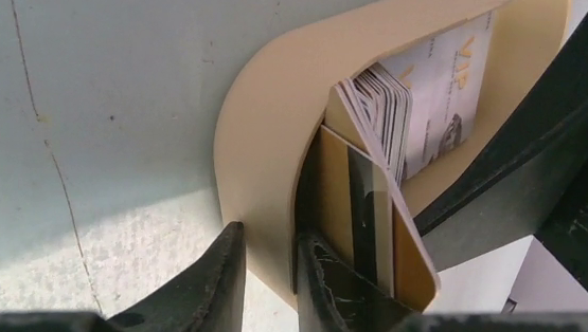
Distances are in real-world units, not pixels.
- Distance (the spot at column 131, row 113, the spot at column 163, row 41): 2.2 cm.
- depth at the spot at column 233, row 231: 12.9 cm.
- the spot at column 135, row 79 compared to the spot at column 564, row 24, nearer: The spot at column 135, row 79.
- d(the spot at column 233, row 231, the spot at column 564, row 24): 19.6 cm.
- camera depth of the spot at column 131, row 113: 12.5 cm.
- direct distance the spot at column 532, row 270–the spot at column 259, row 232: 75.3 cm.
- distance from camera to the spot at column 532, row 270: 75.8 cm.
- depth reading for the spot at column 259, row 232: 13.9 cm.
